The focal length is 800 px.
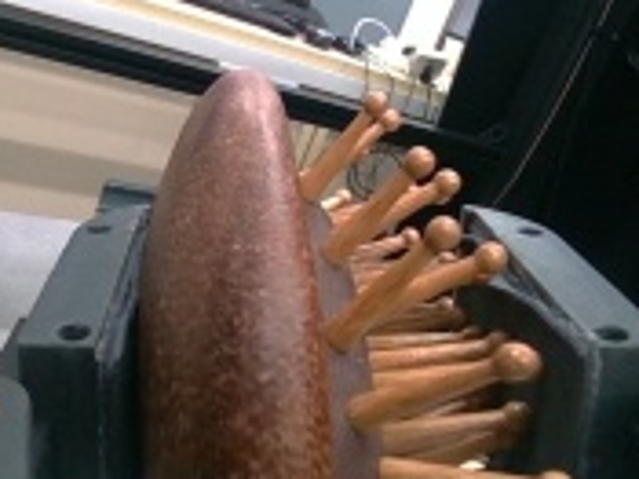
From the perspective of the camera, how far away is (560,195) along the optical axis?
4.574ft

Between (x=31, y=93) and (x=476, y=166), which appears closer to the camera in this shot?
(x=31, y=93)

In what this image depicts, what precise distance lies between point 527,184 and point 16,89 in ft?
2.79

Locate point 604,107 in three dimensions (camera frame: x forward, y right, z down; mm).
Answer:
(1358, 461, -217)

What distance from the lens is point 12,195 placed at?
1.31 m

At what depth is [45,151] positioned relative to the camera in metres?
1.30

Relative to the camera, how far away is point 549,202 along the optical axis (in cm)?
138.2

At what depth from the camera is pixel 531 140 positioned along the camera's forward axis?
4.314 feet

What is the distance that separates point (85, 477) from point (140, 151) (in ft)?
4.43

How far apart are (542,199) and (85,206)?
789 mm

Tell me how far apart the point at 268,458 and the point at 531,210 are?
1357 mm

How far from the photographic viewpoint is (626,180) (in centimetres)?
140.9

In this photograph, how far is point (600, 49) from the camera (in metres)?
1.30

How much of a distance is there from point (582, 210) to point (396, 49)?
1.831ft

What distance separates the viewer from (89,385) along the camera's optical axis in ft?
0.25

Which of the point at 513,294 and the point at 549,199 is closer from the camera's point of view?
the point at 513,294

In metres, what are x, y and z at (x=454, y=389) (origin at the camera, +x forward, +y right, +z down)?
(0.093, 0.015, 0.017)

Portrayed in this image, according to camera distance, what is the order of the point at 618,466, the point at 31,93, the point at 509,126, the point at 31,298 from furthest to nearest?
the point at 31,298
the point at 509,126
the point at 31,93
the point at 618,466

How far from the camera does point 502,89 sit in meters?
1.33

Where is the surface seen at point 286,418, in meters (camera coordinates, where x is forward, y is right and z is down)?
(0.071, -0.003, 0.016)

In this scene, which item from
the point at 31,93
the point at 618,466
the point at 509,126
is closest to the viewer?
the point at 618,466

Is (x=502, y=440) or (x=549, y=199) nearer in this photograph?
(x=502, y=440)
